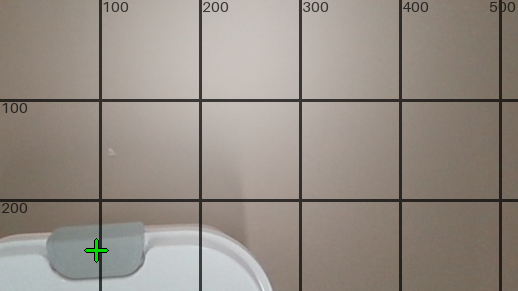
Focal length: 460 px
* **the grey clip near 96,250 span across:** 3.6 centimeters
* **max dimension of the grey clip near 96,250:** 6.5 centimeters
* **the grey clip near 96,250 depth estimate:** 30.2 centimeters
